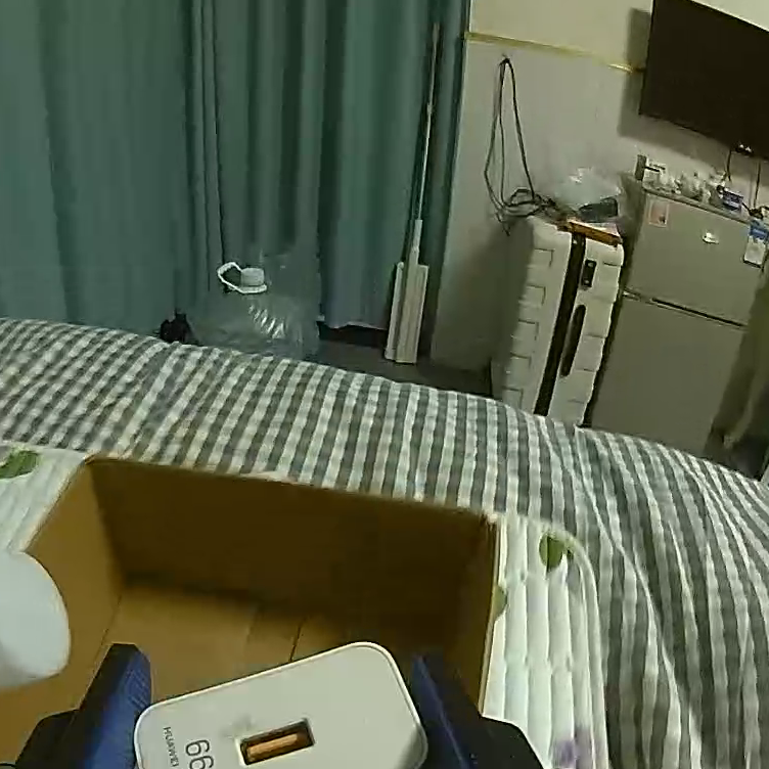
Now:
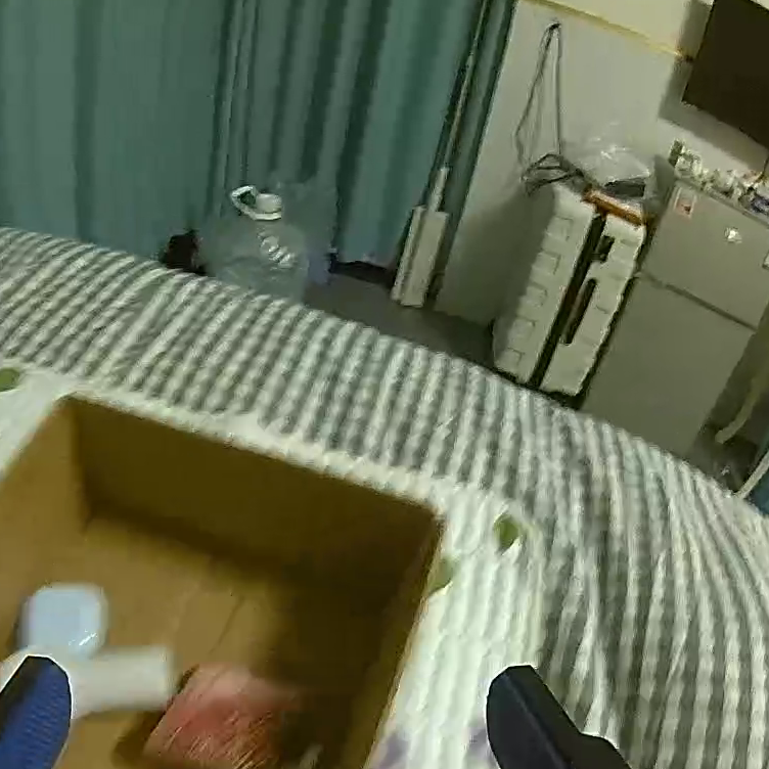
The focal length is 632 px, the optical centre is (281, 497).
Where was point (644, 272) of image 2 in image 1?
[629, 290]
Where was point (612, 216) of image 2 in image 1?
[589, 240]
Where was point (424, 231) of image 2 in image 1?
[409, 286]
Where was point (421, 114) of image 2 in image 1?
[389, 169]
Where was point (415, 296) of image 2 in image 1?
[408, 352]
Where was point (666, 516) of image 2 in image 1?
[704, 512]
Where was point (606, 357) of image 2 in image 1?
[604, 382]
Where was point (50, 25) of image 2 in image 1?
[19, 119]
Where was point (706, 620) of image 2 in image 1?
[764, 601]
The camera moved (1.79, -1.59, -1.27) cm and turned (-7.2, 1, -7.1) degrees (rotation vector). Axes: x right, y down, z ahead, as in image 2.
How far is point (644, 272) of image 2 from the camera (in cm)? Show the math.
Same point in image 1: (629, 290)
Lens distortion: too large to triangulate
Depth by eye ~ 139.1 cm
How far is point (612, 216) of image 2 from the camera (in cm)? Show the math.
Same point in image 1: (589, 240)
Lens distortion: too large to triangulate
Depth by eye ~ 132.9 cm
